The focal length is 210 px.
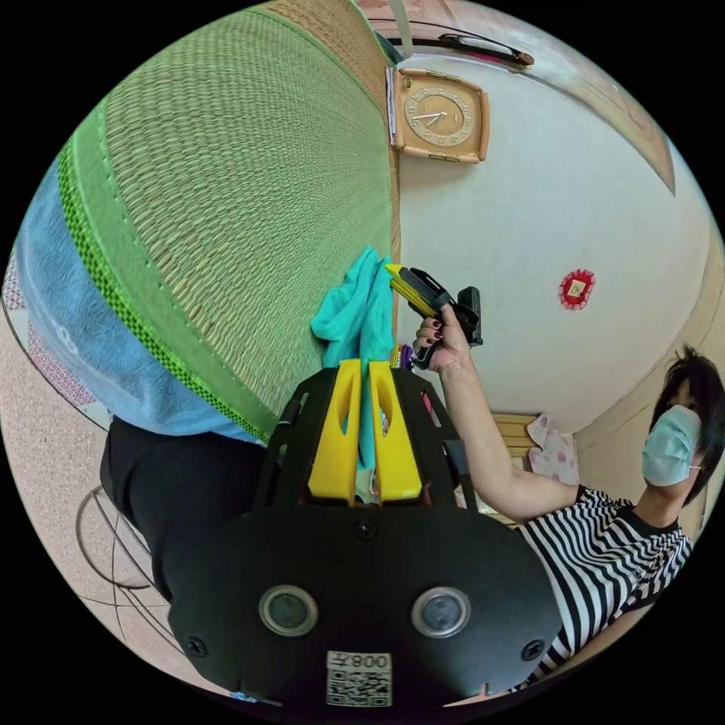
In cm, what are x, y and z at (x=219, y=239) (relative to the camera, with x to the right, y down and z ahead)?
(-7.1, -6.3, 7.7)

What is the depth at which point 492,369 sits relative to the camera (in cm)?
161.9

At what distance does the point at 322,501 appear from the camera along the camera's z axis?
0.200ft

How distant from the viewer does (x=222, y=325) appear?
9.1 cm

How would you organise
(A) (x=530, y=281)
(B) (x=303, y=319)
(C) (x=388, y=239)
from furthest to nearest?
(A) (x=530, y=281) → (C) (x=388, y=239) → (B) (x=303, y=319)

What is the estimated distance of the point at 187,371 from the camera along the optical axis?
0.241 feet

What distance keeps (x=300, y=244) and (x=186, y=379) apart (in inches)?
5.51

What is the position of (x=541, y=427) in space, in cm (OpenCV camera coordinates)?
(202.2, 67.0, 188.6)

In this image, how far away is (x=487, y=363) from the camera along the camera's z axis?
5.177 ft

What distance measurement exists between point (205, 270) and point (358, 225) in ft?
1.07

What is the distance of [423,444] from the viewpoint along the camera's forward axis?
7.5cm

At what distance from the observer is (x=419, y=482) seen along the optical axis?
0.06 metres

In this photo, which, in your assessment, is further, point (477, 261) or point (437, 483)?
point (477, 261)

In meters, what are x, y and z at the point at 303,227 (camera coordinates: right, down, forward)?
(-0.054, -0.121, 0.154)

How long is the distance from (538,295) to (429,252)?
2.369 ft

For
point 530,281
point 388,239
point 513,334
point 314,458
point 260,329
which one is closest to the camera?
point 314,458

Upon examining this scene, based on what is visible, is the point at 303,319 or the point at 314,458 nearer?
the point at 314,458

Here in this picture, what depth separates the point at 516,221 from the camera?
0.71 meters

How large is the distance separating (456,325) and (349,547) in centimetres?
32.3

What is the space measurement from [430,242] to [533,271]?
606mm

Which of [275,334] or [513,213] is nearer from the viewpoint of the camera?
[275,334]

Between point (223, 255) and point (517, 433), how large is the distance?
266.6 centimetres

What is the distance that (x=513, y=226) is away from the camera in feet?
2.41
